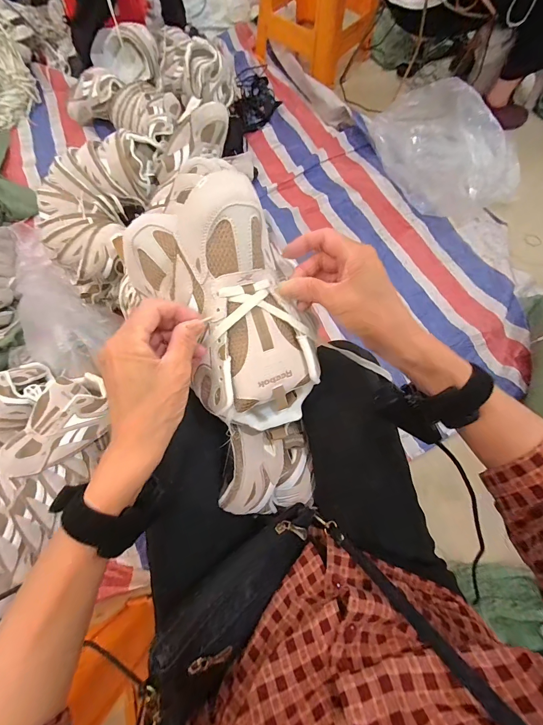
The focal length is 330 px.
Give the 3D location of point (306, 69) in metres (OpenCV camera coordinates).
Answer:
(0.137, -1.131, 1.265)

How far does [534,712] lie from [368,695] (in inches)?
4.09

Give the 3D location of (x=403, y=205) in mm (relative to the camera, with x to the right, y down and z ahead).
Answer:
(438, -520, 1083)

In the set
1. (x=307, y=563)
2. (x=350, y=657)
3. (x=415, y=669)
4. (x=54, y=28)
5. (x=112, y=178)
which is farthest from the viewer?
(x=54, y=28)

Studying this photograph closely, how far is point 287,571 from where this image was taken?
346 mm

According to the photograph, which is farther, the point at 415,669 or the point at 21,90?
the point at 21,90

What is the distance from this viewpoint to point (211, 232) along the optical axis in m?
0.275

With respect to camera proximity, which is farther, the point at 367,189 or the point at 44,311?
the point at 367,189

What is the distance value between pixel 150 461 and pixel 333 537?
0.848 ft

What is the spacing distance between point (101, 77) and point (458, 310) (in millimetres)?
1332

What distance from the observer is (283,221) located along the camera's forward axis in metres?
1.019

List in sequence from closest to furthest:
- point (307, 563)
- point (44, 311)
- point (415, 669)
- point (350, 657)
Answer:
point (415, 669) → point (350, 657) → point (307, 563) → point (44, 311)

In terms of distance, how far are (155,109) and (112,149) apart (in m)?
0.464

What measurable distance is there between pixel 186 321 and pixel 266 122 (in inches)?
49.15

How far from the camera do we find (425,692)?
0.234 meters

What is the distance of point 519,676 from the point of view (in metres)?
0.231

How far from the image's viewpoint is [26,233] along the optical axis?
0.991 meters

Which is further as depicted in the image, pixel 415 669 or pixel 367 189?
pixel 367 189

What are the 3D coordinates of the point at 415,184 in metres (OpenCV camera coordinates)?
(0.457, -0.563, 1.038)

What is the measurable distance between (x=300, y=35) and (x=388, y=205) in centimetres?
72.9

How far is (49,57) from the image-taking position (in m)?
1.203

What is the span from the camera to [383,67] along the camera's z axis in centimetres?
133.5

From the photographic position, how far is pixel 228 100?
1065mm
